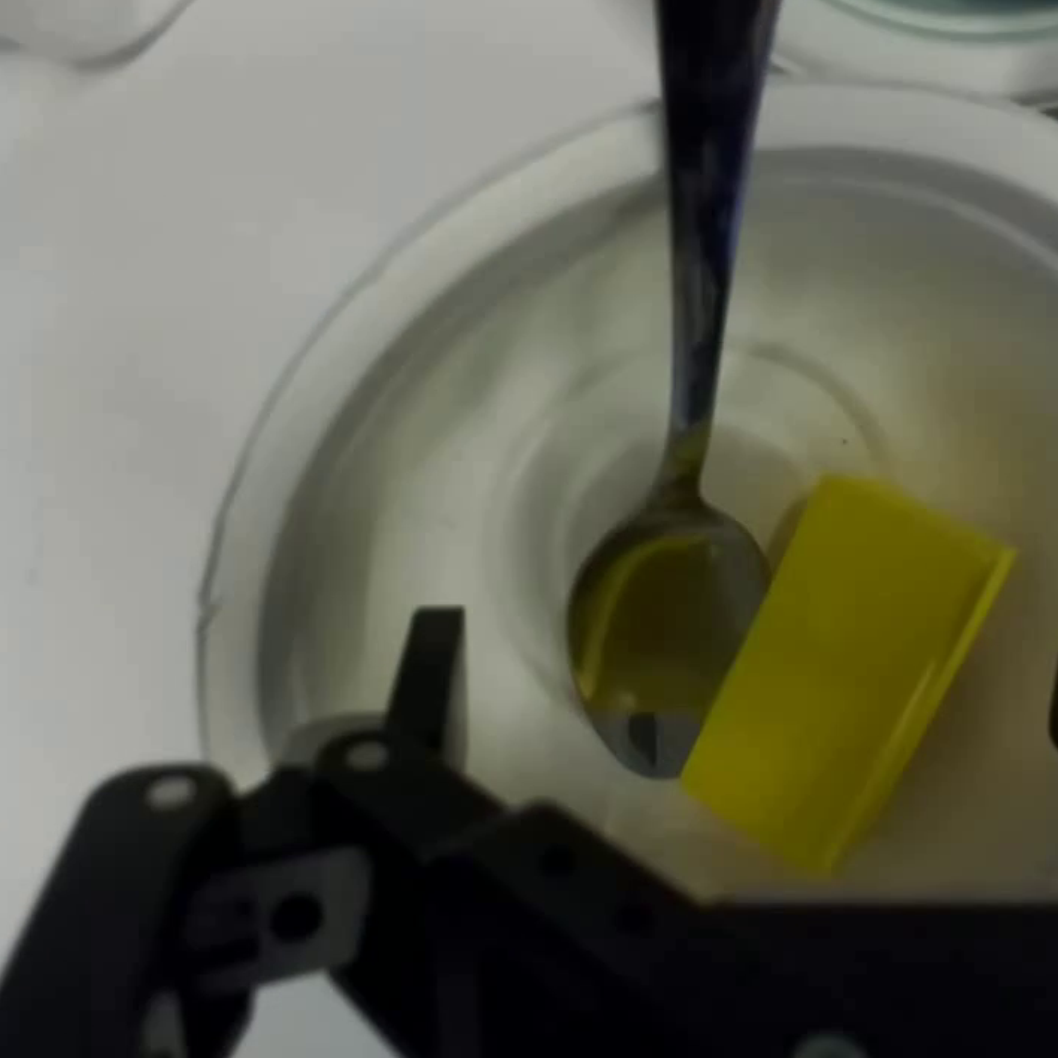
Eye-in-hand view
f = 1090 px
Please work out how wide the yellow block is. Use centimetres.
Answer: 3.0 centimeters
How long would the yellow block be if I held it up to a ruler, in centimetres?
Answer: 6.1 centimeters
